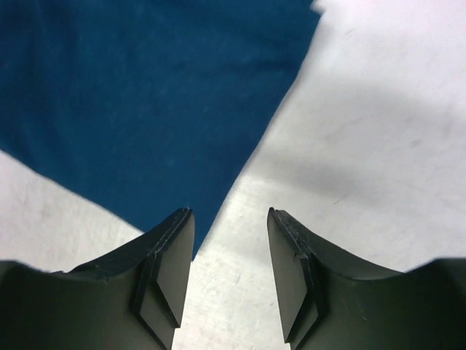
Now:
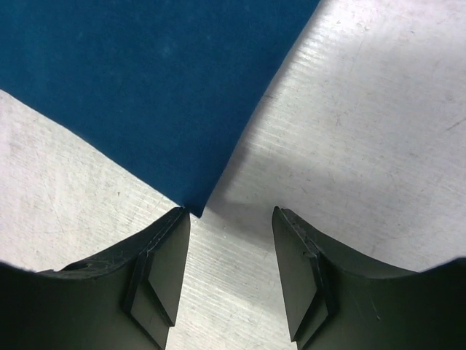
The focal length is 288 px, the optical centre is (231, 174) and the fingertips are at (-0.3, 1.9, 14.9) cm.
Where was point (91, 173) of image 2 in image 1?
[109, 232]
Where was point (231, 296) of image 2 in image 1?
[215, 312]
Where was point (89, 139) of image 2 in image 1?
[109, 207]
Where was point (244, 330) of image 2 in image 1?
[224, 336]
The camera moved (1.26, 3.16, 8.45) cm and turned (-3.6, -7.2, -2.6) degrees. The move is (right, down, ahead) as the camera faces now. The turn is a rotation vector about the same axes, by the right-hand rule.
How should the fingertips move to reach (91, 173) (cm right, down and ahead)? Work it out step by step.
In image 1: (109, 232)
Lens distortion: small
Without the rotation = (109, 232) rotated by (3.6, 7.2, 2.6) degrees = (149, 207)
Parallax in x = 149 - 91 = 58 px
Pixels from centre = 149 - 231 = -82 px
Depth = (focal length * move right - pixels from centre * move ahead) / parallax = (288 * 1.26 - (-82) * 8.45) / 58 = (362.88 - (-692.9)) / 58 = 1055.78 / 58 = 18.2 cm
Right of the camera = (x - centre x) * depth / focal length = (91 - 231) * 18.2 / 288 = -8.8 cm
Down from the camera = (y - centre y) * depth / focal length = (173 - 174) * 18.2 / 288 = -0.1 cm
From the fingertips = (right, down, depth) - fingertips = (-8.8, -0.1, 18.2) - (-0.3, 1.9, 14.9) = (-8.5, -2.0, 3.3) cm
Is that point where the fingertips would close? no
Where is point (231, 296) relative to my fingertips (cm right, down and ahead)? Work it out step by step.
In image 1: (215, 312)
Lens distortion: small, but there's too little parallax to triangulate reliably
Depth ≈ 17.5 cm
Right of the camera = (x - centre x) * depth / focal length = (231 - 231) * 17.5 / 288 = 0.0 cm
Down from the camera = (y - centre y) * depth / focal length = (296 - 174) * 17.5 / 288 = 7.4 cm
From the fingertips = (right, down, depth) - fingertips = (0.0, 7.4, 17.5) - (-0.3, 1.9, 14.9) = (0.3, 5.5, 2.6) cm
Is that point where the fingertips would close? no
